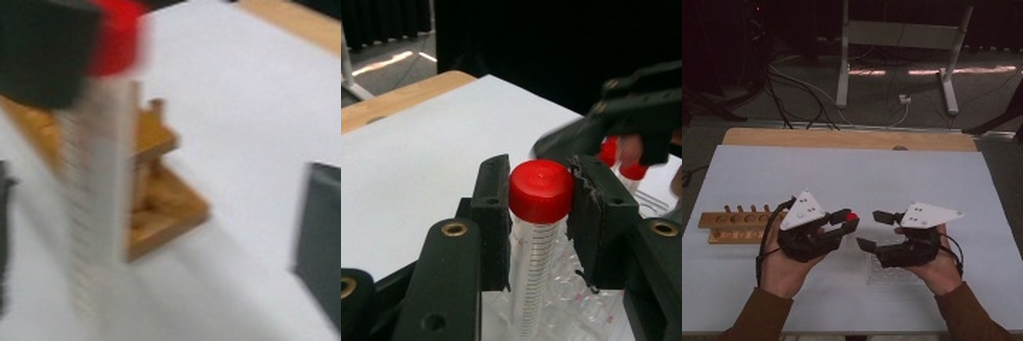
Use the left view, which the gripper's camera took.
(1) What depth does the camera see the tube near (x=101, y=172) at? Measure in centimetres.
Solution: Looks like 11.6 centimetres.
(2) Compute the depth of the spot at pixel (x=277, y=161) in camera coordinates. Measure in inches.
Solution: Estimated at 14.9 inches.
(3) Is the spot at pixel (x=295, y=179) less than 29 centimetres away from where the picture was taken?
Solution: No
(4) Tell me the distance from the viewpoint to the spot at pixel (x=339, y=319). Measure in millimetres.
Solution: It's roughly 91 millimetres from the lens.
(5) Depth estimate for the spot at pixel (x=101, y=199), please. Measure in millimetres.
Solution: Around 122 millimetres.
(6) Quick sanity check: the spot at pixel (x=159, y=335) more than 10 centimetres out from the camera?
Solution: Yes
